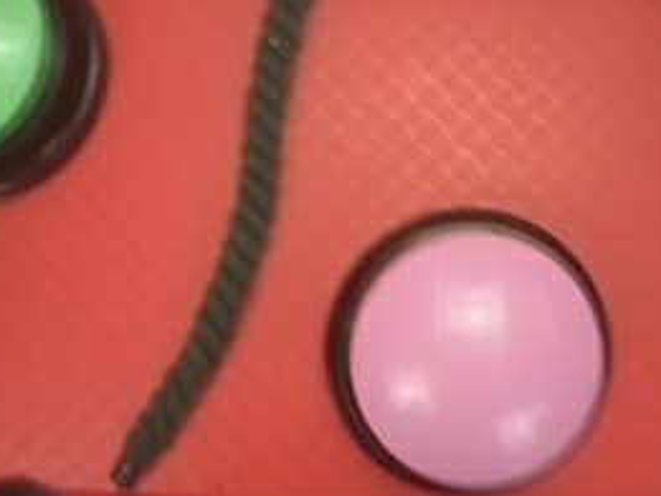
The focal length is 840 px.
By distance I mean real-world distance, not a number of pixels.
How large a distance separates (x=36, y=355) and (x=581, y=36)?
0.20 m

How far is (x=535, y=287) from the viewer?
23.0cm

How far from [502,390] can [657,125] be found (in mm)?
106

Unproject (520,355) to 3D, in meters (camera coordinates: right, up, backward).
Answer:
(0.052, -0.030, -0.229)

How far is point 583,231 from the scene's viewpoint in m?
0.26

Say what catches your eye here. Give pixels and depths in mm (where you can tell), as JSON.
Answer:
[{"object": "dark rope", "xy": [274, 135]}, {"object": "pink button", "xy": [472, 350], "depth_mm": 230}]

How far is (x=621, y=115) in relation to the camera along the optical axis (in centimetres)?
26.6

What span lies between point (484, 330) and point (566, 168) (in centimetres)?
6.9

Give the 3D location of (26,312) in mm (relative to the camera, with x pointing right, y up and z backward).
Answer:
(-98, -21, -277)

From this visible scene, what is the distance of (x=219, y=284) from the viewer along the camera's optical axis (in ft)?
0.87

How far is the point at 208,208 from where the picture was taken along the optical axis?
0.895 feet

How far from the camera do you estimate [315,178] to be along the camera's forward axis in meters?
0.27

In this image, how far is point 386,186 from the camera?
26.9 cm

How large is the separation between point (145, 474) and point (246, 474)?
32 mm

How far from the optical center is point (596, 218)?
10.39 inches
